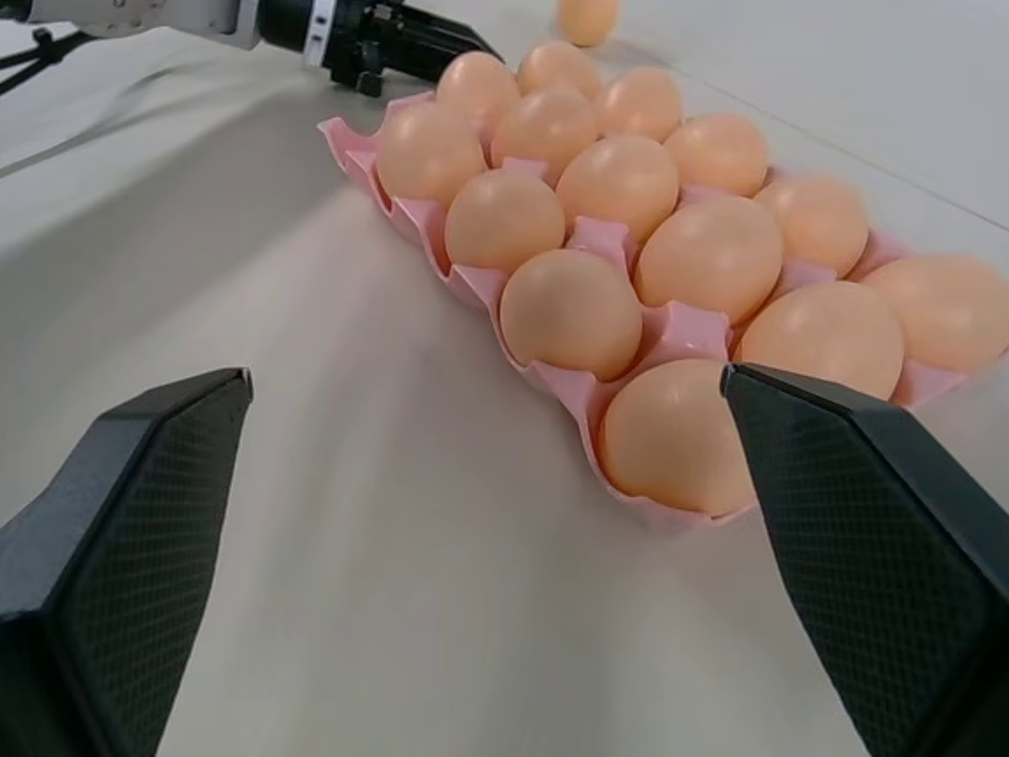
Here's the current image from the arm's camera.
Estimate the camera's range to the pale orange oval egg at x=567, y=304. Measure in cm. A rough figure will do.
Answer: 19 cm
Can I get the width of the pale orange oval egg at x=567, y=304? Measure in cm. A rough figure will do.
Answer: 4 cm
